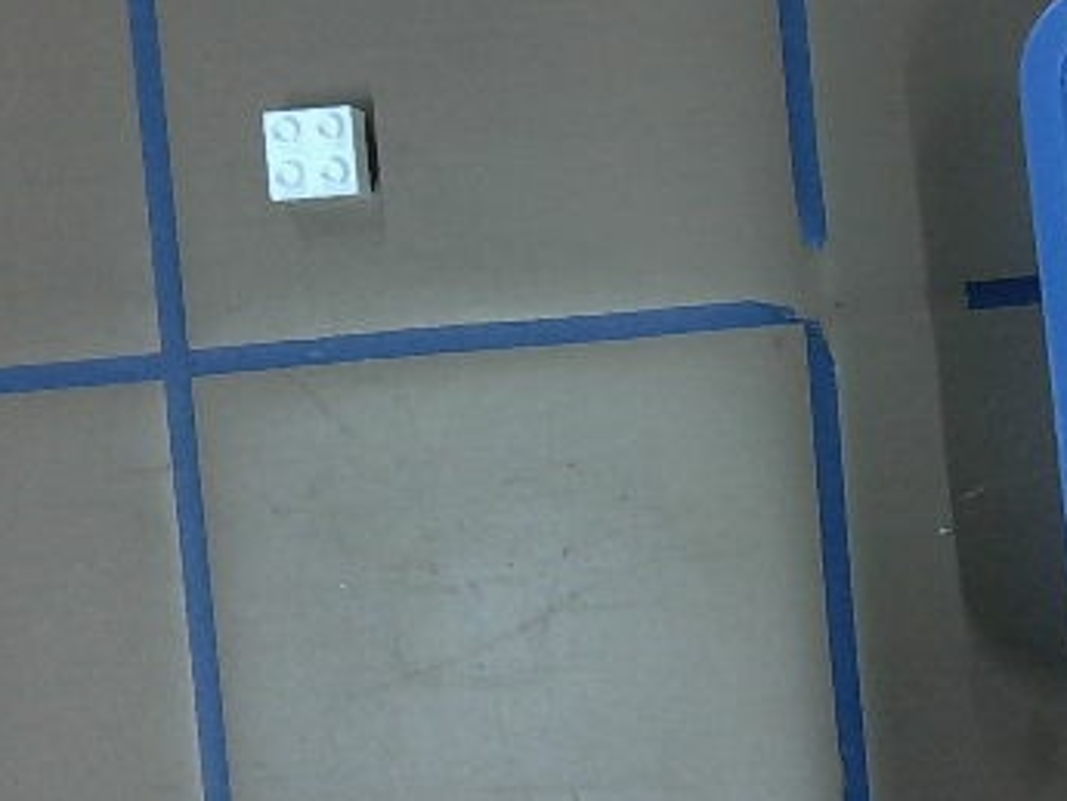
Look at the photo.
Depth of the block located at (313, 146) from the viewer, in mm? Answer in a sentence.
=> The camera sees the block located at (313, 146) at a depth of 535 millimetres.
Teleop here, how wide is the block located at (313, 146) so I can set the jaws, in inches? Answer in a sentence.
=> To fit around the block located at (313, 146), the fingers should spread 1.4 inches.
